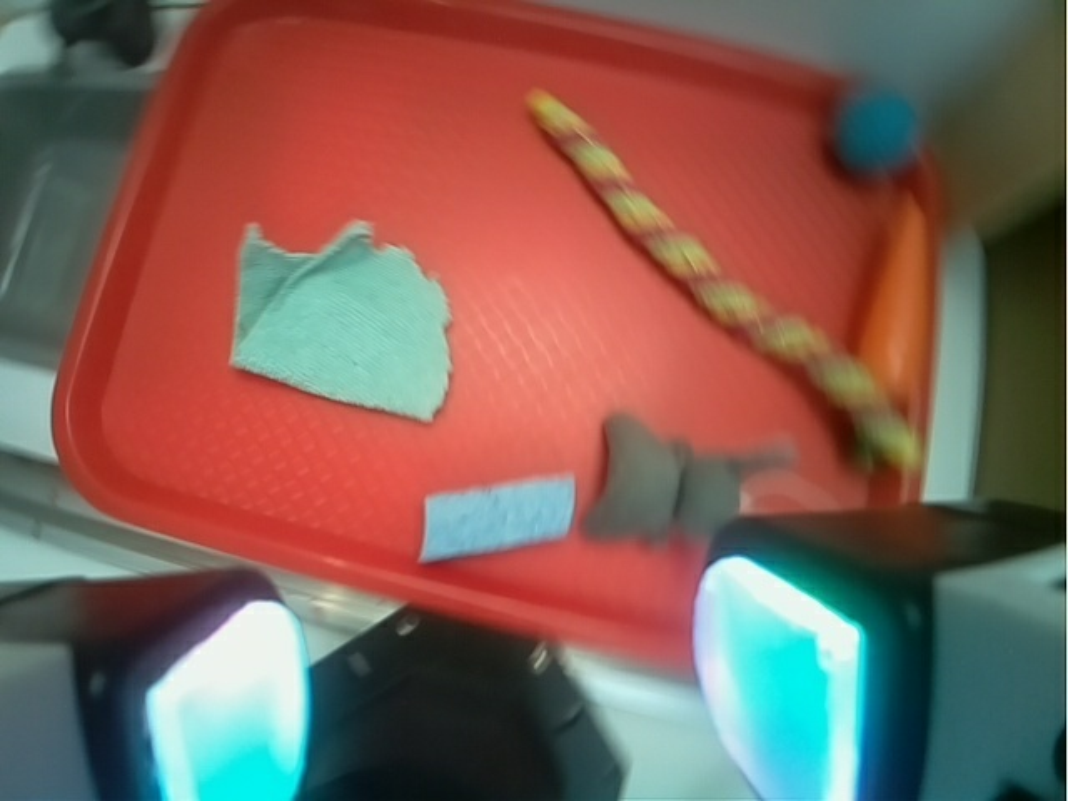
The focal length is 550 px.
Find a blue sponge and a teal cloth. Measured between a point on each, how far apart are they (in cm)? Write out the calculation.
Blue sponge: at (524, 513), depth ~ 23.7 cm
Teal cloth: at (342, 324), depth ~ 25.0 cm
Gap in the image plane ~ 11.7 cm
Depth gap = 25.0 - 23.7 = 1.3 cm
Total distance = sqrt(gap in the image plane**2 + depth gap**2) = sqrt(11.7**2 + 1.3**2) = 11.8 cm
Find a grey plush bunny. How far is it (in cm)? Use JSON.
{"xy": [661, 488], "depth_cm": 23.0}
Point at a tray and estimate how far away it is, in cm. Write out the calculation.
Pixel: (302, 117)
Edge pixels: (114, 211), (800, 383)
Apparent size = sqrt((800 - 114)**2 + (383 - 211)**2) = 707 px
Actual size ~ 35.2 cm
Depth = focal length * actual size / apparent size = 550 * 35.2 / 707 = 27.4 cm
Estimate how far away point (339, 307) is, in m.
0.249
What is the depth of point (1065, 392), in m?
0.221
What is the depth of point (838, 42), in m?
0.263
